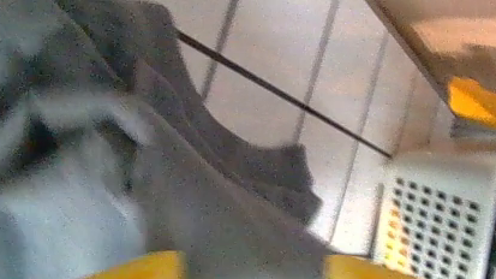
Question: What's the straight-line gap from fingertip to the basket near [435, 223]? I need it in mm. Roughly is fine.
Answer: The straight-line distance between the gripper tips and the basket near [435, 223] is 357 millimetres.

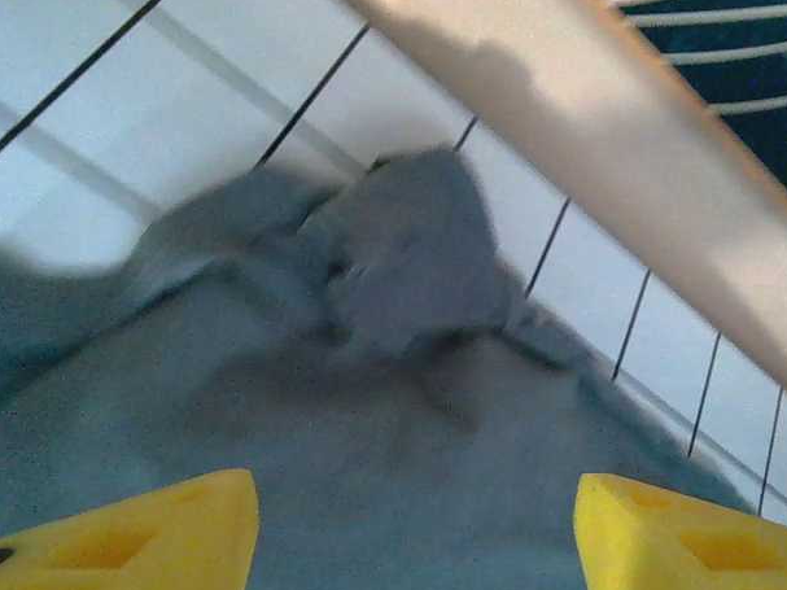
Question: What's the straight-line gap from fingertip to the wrinkled grey-blue cloth near [385, 424]? I need it in mm. Roughly is fine.
Answer: The straight-line distance between the gripper tips and the wrinkled grey-blue cloth near [385, 424] is 178 millimetres.

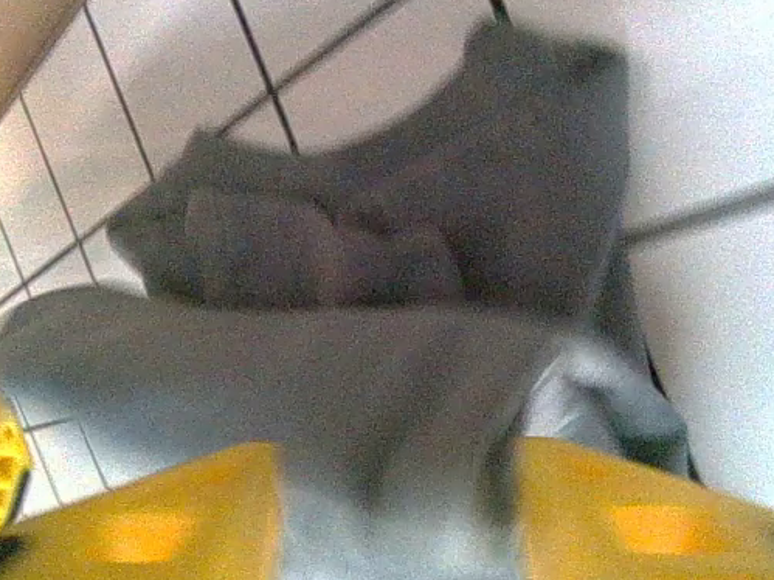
Question: What's the straight-line gap from fingertip to the cloth near [507, 193]? I need it in mm. Roughly is fine.
Answer: The straight-line distance between the gripper tips and the cloth near [507, 193] is 117 millimetres.

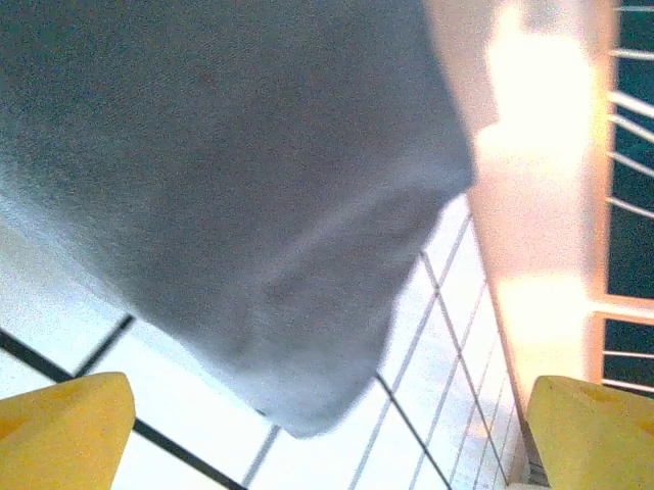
Question: What's the straight-line gap from fingertip to the shirt near [236, 174]? I need it in mm. Roughly is fine.
Answer: The straight-line distance between the gripper tips and the shirt near [236, 174] is 73 millimetres.

